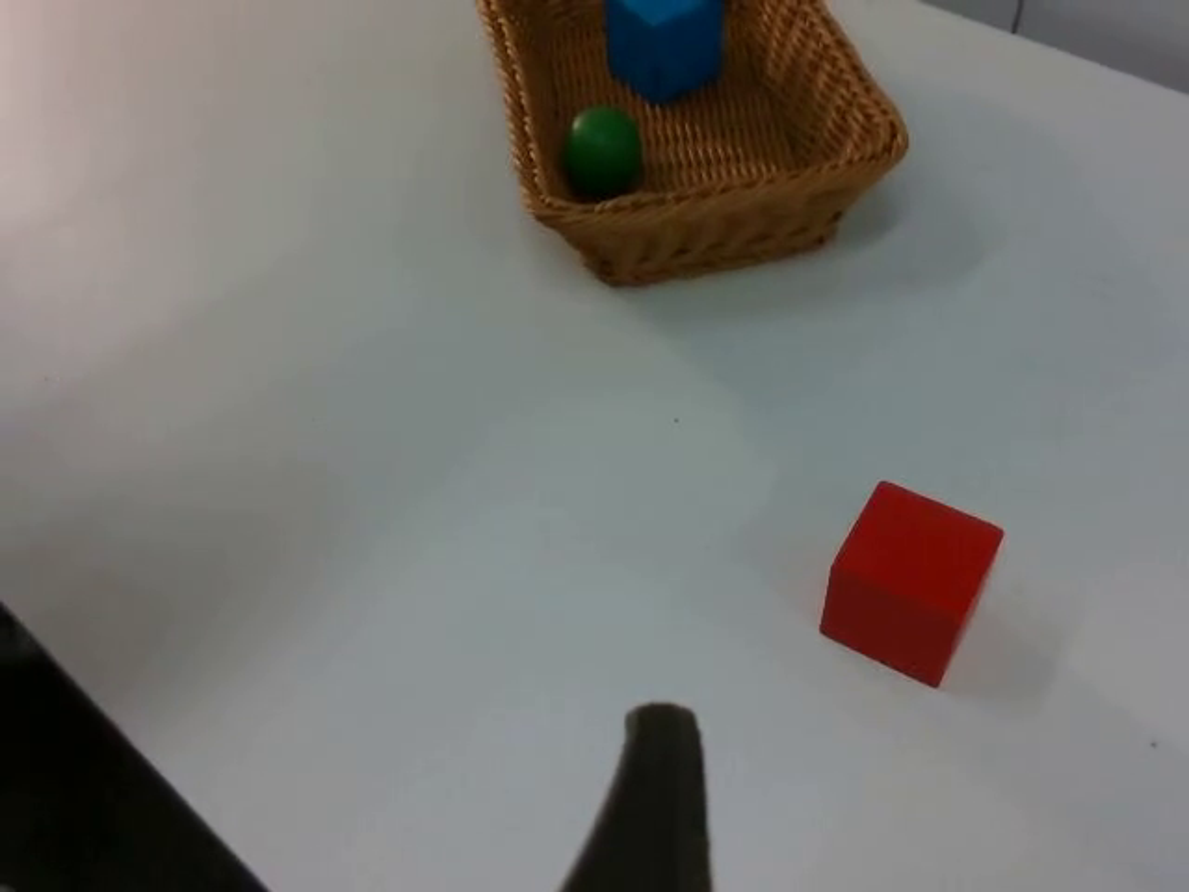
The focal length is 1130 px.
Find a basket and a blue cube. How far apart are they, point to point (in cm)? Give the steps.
Basket: pixel (753, 196), depth ≈ 53.7 cm
Blue cube: pixel (662, 41), depth ≈ 64.2 cm
Difference across the image ≈ 11.8 cm
Depth difference = 64.2 - 53.7 = 10.5 cm
Straight-line distance = √(difference across the image² + depth difference²) = √(11.8² + 10.5²) = 15.8 cm
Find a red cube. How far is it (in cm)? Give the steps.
Location: (911, 567)
Edge pixels: (871, 656), (941, 504)
Apparent size = √((941 - 871)² + (656 - 504)²) = 167 px
Real size ≈ 6.4 cm
Depth = focal length × real size / apparent size = 1130 × 6.4 / 167 = 43.3 cm
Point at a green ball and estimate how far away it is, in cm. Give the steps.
Location: (604, 153)
Edge pixels: (563, 153), (641, 153)
Apparent size = 641 - 563 = 78 px
Real size ≈ 4.2 cm
Depth = focal length × real size / apparent size = 1130 × 4.2 / 78 = 60.8 cm
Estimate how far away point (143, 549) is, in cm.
49.4
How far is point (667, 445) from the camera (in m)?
0.52
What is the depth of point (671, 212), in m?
0.54
